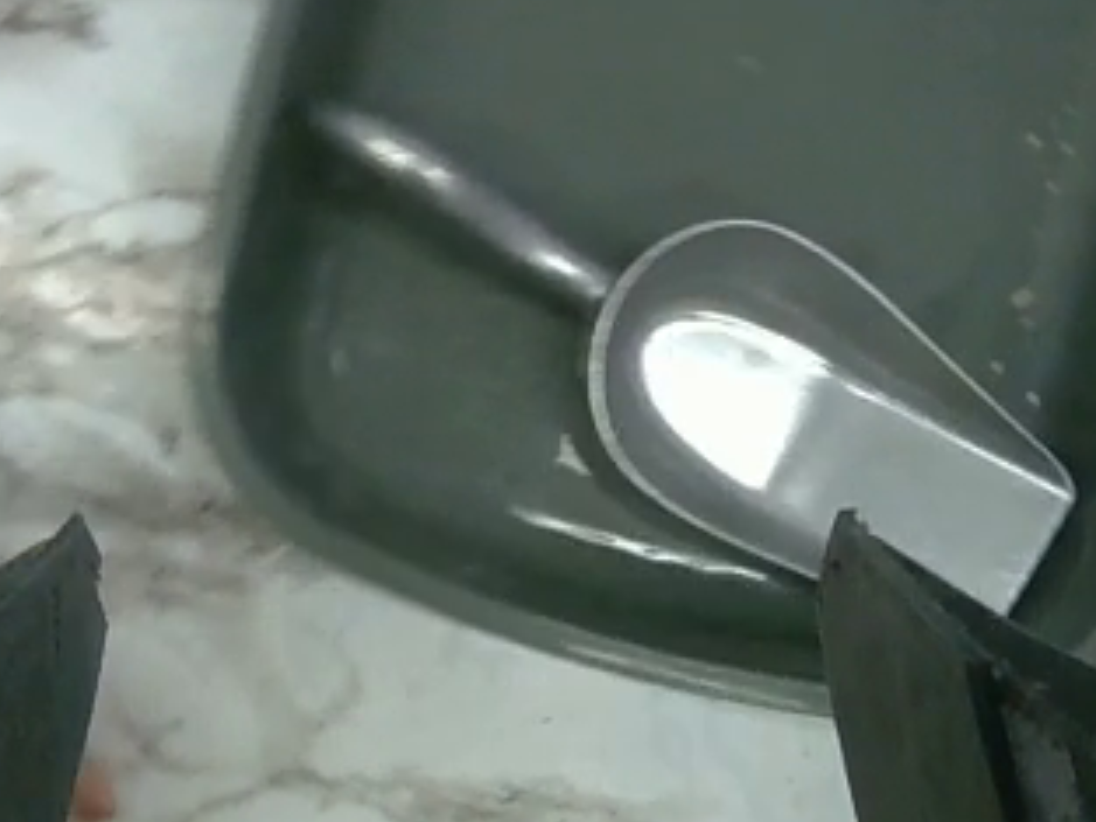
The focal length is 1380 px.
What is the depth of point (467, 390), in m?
0.40
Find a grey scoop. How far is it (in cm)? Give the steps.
Location: (765, 393)
Endpoints: (316, 111), (1037, 562)
Span in the image = √((1037 − 316)² + (562 − 111)²) = 850 px
Actual span ≈ 22.9 cm
Depth = focal length × actual span / span in the image = 1380 × 22.9 / 850 = 37.2 cm
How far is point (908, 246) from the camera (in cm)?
41.1
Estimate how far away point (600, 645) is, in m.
0.34
